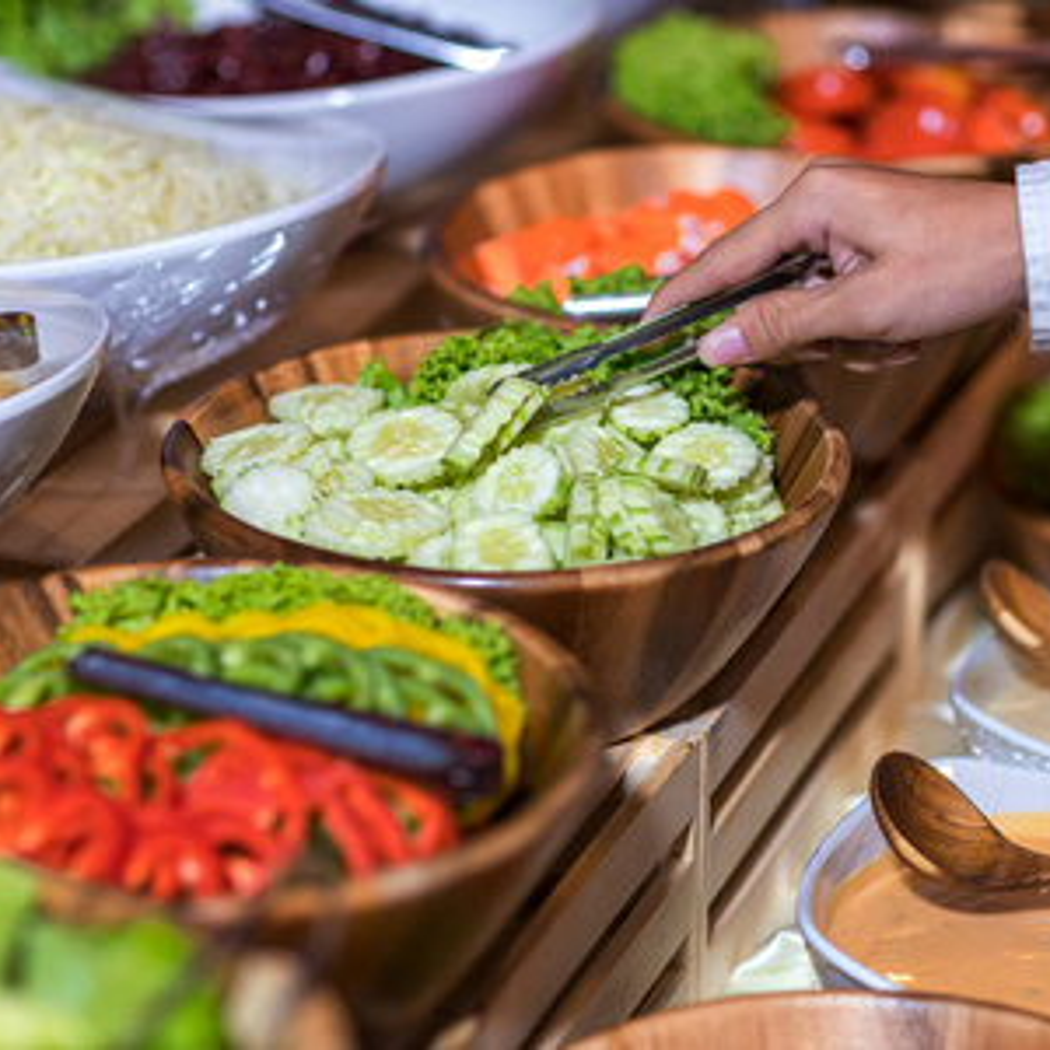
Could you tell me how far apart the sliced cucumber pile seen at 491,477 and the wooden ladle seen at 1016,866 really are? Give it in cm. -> Around 27.8 centimeters.
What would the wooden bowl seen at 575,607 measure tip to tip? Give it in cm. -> Around 25.7 centimeters.
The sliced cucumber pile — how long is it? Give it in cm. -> Around 24.4 centimeters.
